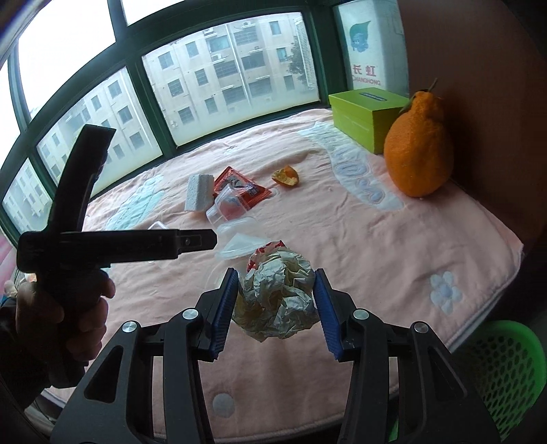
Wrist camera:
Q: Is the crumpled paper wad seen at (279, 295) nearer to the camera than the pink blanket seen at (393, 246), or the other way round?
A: The crumpled paper wad is in front.
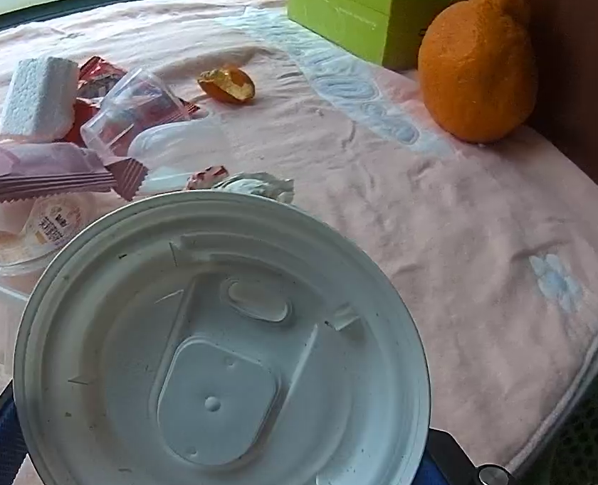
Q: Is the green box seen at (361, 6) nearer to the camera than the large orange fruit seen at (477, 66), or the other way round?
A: The large orange fruit is in front.
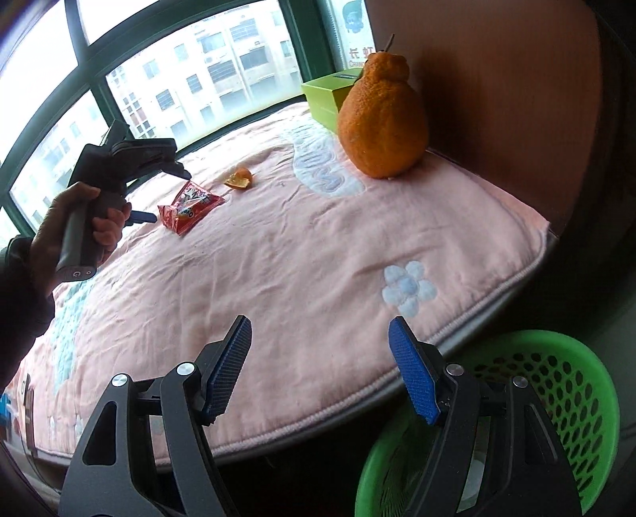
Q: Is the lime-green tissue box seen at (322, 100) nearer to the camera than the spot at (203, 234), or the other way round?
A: The spot at (203, 234) is in front.
